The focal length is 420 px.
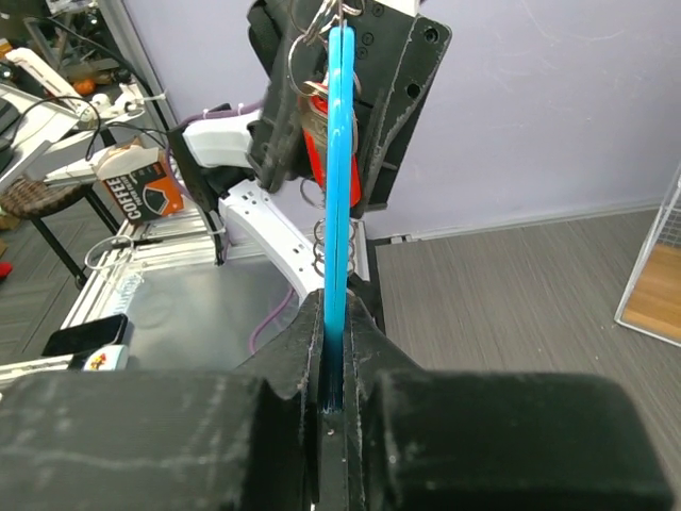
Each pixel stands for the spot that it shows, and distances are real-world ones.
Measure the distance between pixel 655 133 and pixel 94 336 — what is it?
1063 millimetres

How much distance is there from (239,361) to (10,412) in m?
0.658

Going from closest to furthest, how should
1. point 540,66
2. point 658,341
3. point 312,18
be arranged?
1. point 312,18
2. point 658,341
3. point 540,66

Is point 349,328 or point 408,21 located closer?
point 349,328

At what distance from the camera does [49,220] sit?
263.4 cm

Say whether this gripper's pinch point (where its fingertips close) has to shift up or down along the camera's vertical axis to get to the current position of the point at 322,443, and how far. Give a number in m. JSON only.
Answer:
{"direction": "down", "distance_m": 0.226}

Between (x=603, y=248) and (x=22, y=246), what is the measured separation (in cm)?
296.5

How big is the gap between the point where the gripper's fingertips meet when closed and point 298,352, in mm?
59

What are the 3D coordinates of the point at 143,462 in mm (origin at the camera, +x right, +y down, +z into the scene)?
(-15, 15, 30)

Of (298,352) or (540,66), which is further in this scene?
(540,66)

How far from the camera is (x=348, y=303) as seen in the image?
0.130m

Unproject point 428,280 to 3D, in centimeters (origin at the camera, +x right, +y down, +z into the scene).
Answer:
(14.9, 4.4, 72.2)

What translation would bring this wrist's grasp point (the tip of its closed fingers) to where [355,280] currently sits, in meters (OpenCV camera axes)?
(0.021, 0.016, 0.402)

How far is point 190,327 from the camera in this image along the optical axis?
72.6 cm

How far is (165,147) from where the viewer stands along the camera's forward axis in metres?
0.684

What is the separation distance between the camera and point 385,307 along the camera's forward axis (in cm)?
69.3

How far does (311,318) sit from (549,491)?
3.51 inches

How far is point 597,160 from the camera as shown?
0.779 metres

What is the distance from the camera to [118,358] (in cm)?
66.4

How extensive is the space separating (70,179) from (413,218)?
3.319ft

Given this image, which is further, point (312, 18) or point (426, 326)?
point (426, 326)

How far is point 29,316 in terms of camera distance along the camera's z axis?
6.559 feet

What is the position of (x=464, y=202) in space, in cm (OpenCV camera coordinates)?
(24.6, -10.5, 83.8)

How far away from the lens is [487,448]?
0.101 ft

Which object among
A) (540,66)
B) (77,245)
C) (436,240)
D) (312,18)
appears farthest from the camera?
(77,245)

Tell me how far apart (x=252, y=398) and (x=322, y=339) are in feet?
0.216

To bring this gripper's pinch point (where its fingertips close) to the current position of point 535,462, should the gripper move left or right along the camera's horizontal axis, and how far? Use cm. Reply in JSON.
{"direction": "right", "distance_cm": 1.7}
